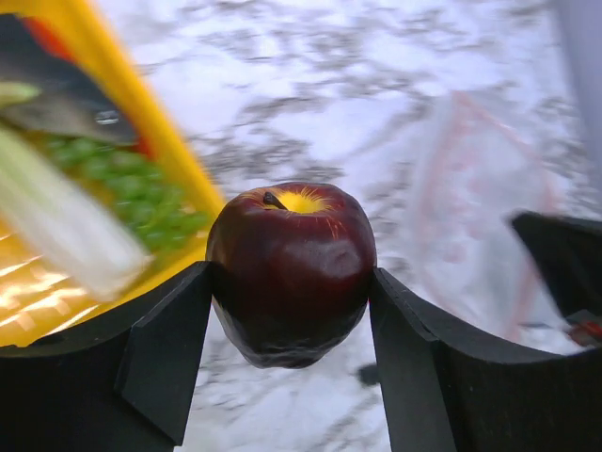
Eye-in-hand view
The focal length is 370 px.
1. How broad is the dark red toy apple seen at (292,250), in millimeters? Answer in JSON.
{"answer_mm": 63}
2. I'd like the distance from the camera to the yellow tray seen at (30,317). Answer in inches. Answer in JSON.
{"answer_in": 11.5}
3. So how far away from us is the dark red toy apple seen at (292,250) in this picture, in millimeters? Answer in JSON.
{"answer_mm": 124}
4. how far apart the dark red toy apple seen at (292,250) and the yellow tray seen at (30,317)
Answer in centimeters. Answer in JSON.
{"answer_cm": 28.0}
